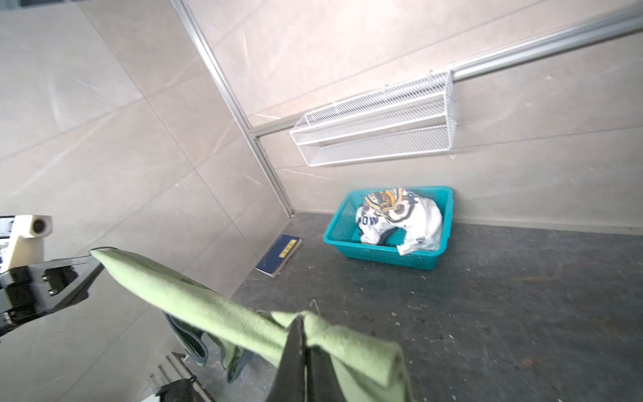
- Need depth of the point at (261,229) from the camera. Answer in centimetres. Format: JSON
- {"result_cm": 105.5}
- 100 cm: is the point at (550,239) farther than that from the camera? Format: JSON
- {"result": false}
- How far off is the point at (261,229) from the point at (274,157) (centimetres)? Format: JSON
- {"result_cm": 31.4}
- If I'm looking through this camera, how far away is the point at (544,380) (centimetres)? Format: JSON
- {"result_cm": 39.4}
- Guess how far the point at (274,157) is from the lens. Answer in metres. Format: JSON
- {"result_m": 1.033}
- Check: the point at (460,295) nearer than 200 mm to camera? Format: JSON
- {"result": false}
